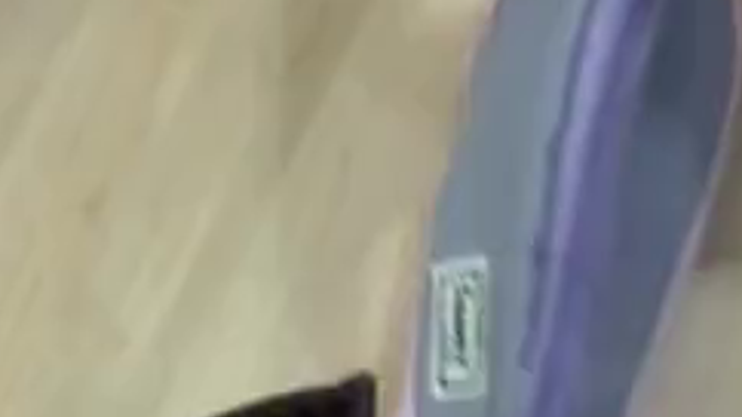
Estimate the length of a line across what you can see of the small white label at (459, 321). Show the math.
Real size: about 4.1 cm
Endpoints: (459, 259), (459, 400)
Apparent size = 400 - 259 = 141 px
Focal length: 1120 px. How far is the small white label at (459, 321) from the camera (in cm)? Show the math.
Distance from the camera = focal length * real size / apparent size = 1120 * 4.1 / 141 = 32.6 cm
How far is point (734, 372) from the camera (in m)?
0.37
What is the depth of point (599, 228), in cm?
29.2
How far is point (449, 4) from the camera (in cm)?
39.9
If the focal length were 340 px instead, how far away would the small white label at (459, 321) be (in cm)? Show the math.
Distance from the camera = focal length * real size / apparent size = 340 * 4.1 / 141 = 9.9 cm
